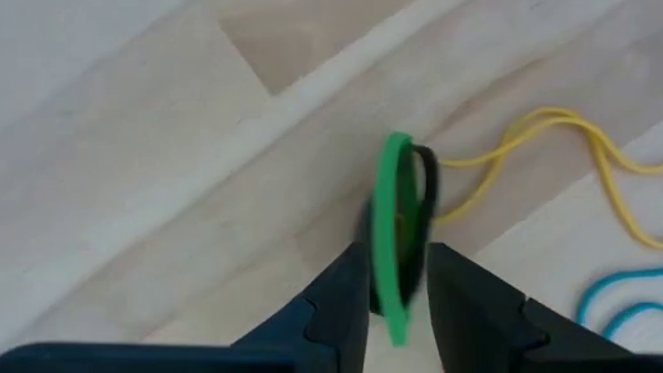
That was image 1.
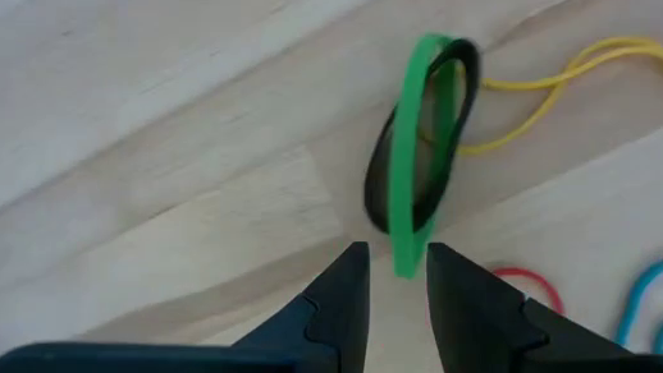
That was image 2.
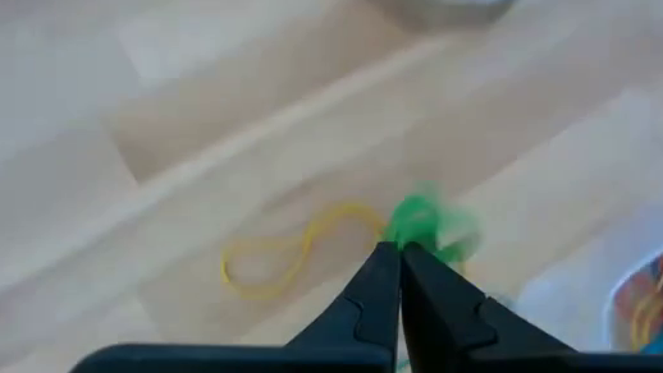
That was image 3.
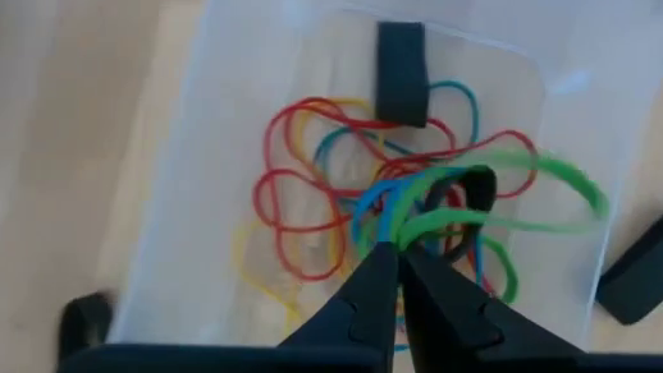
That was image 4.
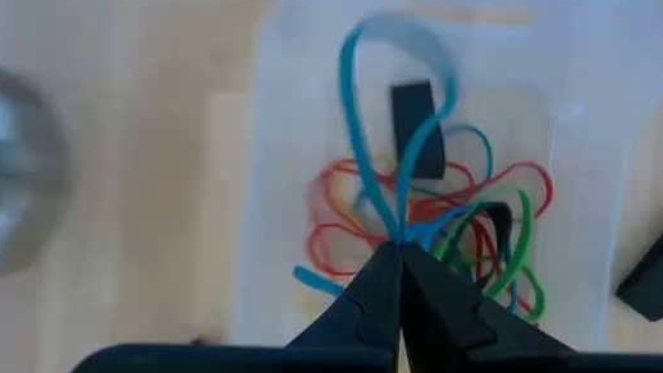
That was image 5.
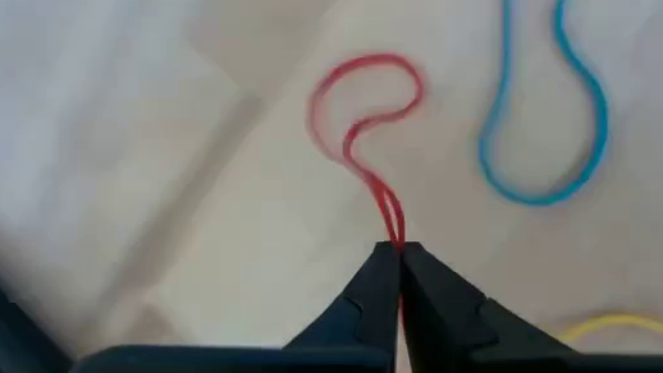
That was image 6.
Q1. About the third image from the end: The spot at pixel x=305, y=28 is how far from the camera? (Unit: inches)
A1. Looks like 7.6 inches.

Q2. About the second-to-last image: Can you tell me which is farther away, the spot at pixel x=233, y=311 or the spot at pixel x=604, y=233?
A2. That's the spot at pixel x=233, y=311.

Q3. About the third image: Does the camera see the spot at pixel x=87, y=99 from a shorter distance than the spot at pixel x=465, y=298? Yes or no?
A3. no

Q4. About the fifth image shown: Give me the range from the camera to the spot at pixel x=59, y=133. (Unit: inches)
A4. The depth is 9.7 inches.

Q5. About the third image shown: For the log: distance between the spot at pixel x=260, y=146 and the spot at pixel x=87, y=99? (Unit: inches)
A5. Somewhere around 3.8 inches.

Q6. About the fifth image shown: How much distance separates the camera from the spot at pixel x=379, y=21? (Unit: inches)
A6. It's roughly 8.8 inches from the lens.

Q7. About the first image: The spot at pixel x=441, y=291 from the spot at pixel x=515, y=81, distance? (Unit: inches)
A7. 4.2 inches

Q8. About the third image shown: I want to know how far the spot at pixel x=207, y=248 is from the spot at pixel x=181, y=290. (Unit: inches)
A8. About 1.0 inches apart.

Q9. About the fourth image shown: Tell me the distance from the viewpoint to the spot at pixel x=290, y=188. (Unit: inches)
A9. I'd say 7.4 inches.

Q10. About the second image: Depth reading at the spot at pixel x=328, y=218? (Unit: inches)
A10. 5.6 inches.

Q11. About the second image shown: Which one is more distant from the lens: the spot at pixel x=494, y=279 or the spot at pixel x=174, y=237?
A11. the spot at pixel x=174, y=237

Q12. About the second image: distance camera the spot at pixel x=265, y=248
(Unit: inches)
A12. The spot at pixel x=265, y=248 sits about 5.7 inches away.

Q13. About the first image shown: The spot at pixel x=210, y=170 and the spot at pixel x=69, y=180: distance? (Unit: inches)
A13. The distance is about 2.0 inches.

